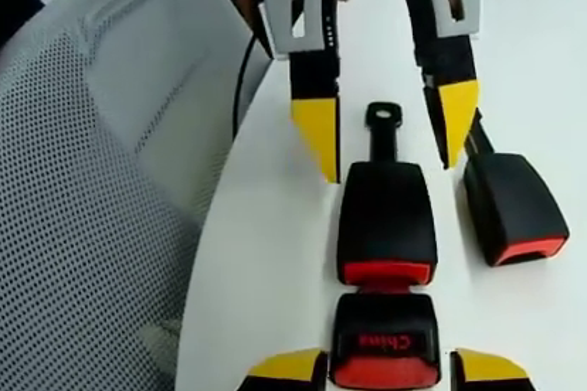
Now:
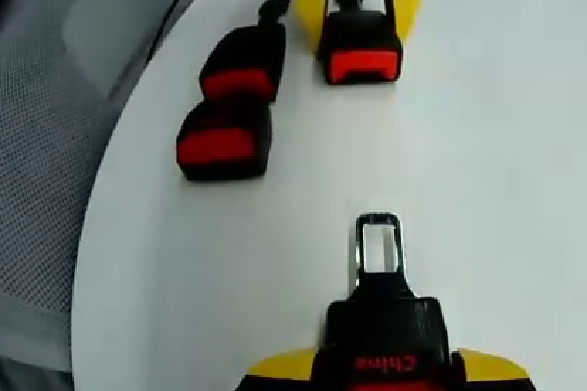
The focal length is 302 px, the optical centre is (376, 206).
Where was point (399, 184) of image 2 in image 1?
[550, 371]
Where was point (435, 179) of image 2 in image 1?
[577, 359]
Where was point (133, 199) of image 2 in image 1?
hidden
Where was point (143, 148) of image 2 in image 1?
[246, 316]
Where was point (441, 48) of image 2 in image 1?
[567, 191]
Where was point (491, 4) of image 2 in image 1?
out of view
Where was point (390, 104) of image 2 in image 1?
[538, 277]
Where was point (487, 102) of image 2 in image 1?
out of view
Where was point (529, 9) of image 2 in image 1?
out of view
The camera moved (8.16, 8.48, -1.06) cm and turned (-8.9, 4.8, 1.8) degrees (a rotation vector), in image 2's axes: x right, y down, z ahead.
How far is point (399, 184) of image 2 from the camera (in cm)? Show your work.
Same point in image 1: (550, 371)
Lens distortion: too large to triangulate
Depth by eye ≈ 17.1 cm
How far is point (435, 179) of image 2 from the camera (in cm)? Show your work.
Same point in image 1: (577, 359)
Lens distortion: too large to triangulate
Depth by eye ≈ 17.5 cm
